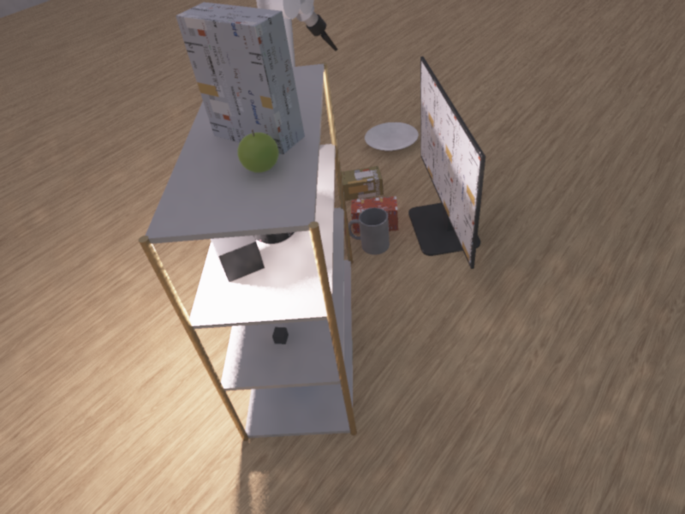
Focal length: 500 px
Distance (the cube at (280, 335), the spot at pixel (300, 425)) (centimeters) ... 22.7
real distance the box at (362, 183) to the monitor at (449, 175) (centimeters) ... 36.8
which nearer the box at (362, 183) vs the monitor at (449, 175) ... monitor
